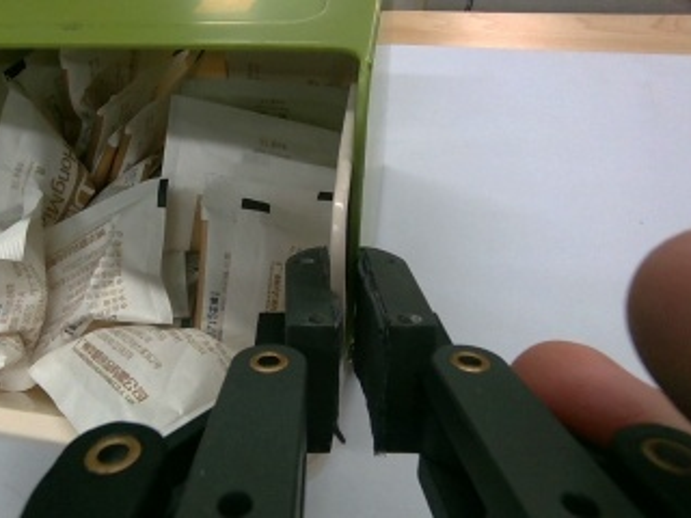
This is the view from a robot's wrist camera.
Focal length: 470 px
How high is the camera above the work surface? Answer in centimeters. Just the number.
17.4
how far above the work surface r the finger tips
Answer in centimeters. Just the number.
8.1
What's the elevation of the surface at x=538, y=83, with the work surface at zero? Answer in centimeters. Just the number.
0.0
